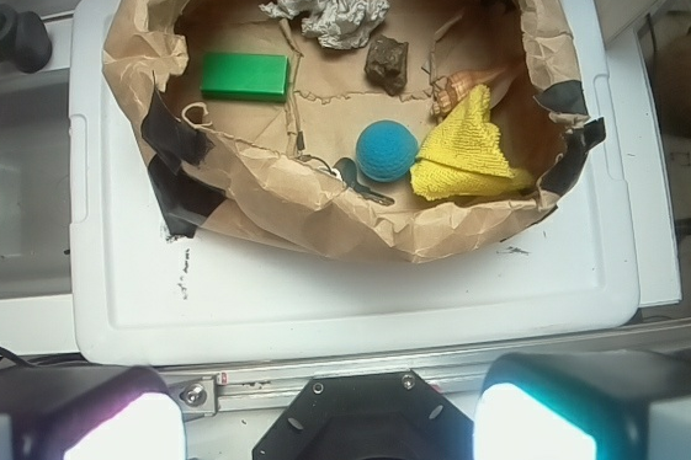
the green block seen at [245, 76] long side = 6.5 cm
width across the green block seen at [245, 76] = 3.4 cm
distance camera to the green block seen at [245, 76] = 29.4 cm
